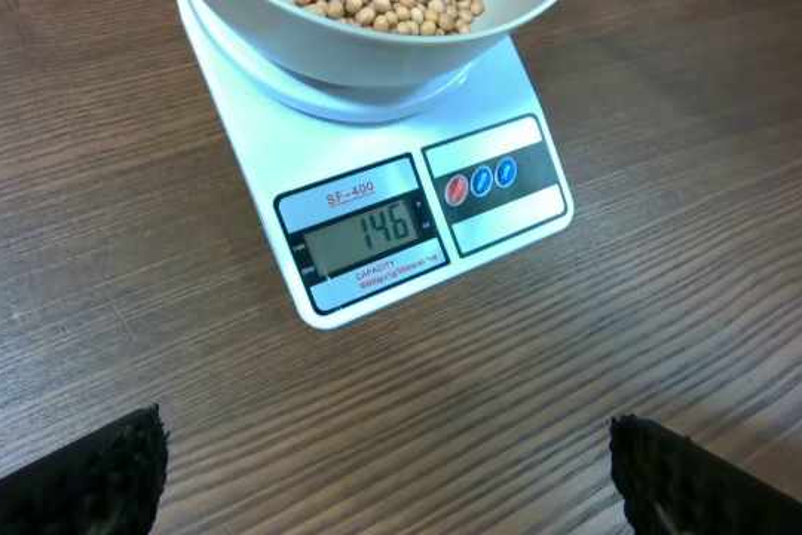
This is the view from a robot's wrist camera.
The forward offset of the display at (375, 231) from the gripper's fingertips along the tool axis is 13.3 centimetres.
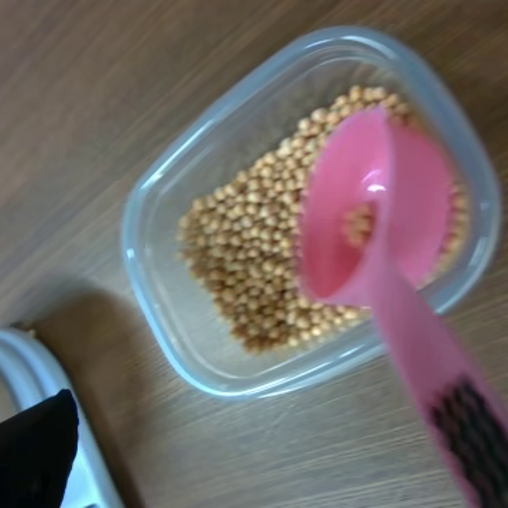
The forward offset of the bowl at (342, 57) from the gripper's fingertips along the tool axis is 11.8 centimetres.
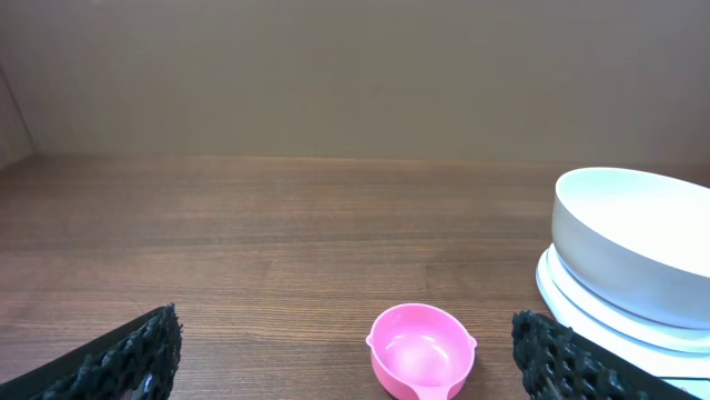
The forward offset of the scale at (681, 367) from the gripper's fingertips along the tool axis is 10.9 centimetres.
